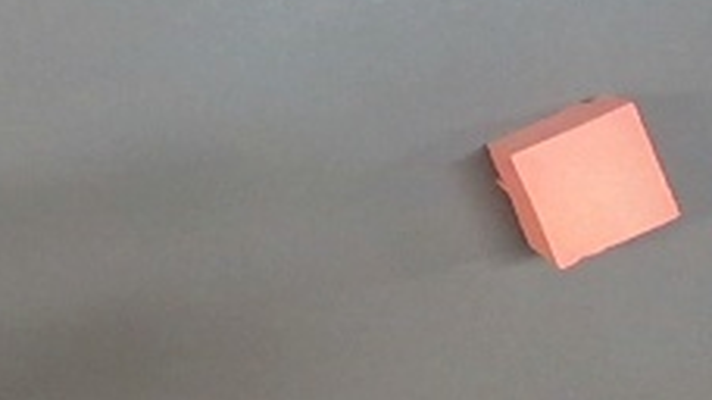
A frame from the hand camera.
To sit in the horizontal centre of the image, should the orange foam cube near x=585, y=185 move right or left? Answer: Left.
Estimate the width of the orange foam cube near x=585, y=185: is it above 30 millimeters? True or false? Answer: True.
